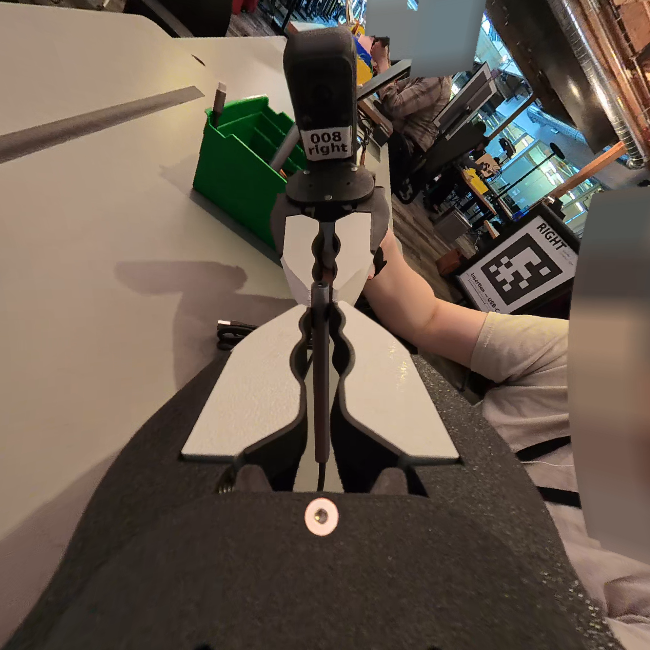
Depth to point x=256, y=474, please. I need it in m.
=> 0.058m, roughly.
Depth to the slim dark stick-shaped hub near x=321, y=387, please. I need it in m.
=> 0.147m, roughly.
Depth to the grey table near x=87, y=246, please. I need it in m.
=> 0.257m, roughly.
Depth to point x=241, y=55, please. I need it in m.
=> 0.879m, roughly.
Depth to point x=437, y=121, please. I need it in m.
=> 1.544m, roughly.
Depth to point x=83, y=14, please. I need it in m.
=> 0.432m, roughly.
